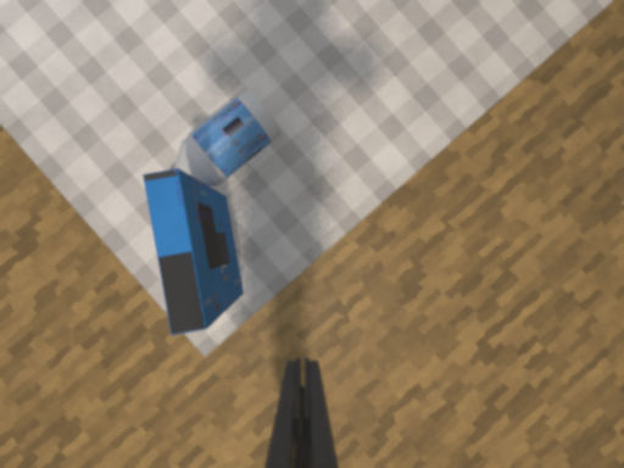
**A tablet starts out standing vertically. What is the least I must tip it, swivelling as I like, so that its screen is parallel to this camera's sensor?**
Approximately 88 degrees

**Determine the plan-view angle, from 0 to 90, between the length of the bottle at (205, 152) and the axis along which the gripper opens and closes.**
Approximately 39 degrees

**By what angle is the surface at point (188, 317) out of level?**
Approximately 0 degrees

